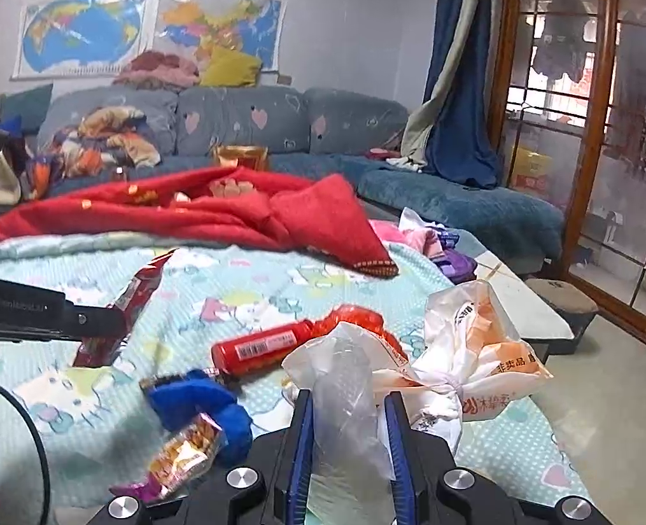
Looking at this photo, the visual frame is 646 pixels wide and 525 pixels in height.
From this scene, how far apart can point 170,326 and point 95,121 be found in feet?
6.64

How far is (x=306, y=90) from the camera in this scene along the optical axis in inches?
114.98

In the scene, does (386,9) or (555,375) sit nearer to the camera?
(555,375)

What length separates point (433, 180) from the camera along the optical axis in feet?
6.94

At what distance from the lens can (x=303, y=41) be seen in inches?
111.56

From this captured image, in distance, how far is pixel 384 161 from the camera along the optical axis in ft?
8.48

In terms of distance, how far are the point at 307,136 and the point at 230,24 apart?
1.11 metres

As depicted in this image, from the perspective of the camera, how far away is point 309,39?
9.347 feet

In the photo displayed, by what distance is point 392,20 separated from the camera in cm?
305.3

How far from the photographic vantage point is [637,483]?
0.74 metres

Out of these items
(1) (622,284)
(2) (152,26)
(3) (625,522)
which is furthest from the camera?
(2) (152,26)

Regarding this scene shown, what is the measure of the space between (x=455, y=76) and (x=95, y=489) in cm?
279.9

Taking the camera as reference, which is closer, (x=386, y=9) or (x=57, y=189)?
(x=57, y=189)

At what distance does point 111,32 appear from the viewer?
2155mm

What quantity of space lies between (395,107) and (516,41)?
1.18 m

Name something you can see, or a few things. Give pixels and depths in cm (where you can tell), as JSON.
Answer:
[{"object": "orange snack packet", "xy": [180, 455], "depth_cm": 20.2}, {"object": "red bottle", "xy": [263, 350], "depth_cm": 31.9}, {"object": "red wrapper", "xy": [133, 296], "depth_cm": 24.0}, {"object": "red blanket", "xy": [224, 207], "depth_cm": 61.6}, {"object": "crumpled white plastic bag", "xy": [352, 398]}]

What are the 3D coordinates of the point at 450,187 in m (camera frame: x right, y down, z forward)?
(0.666, -0.408, 1.964)

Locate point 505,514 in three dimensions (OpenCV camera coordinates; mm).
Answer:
(36, 49, 59)
